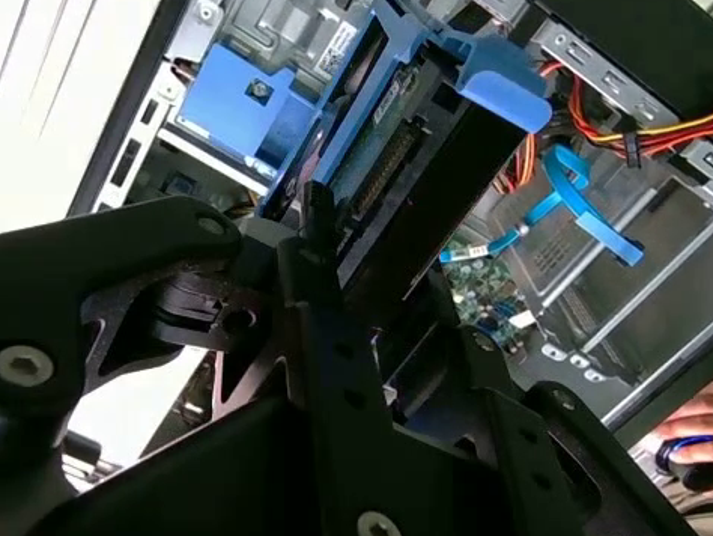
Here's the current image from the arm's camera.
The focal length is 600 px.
Order the disk near column 411, row 178 and point column 97, row 63 by distance to the camera: which is closest? Reply in plain English. -> That's the disk near column 411, row 178.
At what distance from the camera does point column 554, row 23 appear? Use centimetres. Reply in plain English. -> 26.2 cm, roughly.
I'm checking: point column 641, row 488 further than 20 cm from the camera? Return a boolean. -> false
Point column 582, row 250 to the disk near column 411, row 178, how far? Use centimetres. Reply in plain English. -> Approximately 25.1 cm.
From the camera's viewpoint, is point column 331, row 250 closer in than point column 491, row 413? Return a boolean. -> false
